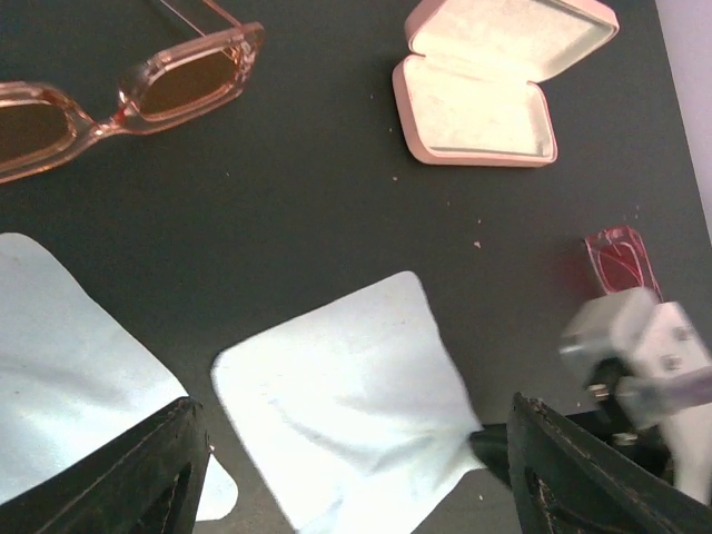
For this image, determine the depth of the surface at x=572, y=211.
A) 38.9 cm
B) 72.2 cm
A)

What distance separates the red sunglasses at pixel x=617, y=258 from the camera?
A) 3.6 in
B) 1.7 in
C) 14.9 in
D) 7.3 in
C)

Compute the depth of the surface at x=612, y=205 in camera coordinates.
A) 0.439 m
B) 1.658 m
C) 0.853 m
A)

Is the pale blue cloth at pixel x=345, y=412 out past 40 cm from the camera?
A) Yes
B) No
B)

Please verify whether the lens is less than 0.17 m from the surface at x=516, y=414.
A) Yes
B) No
A)

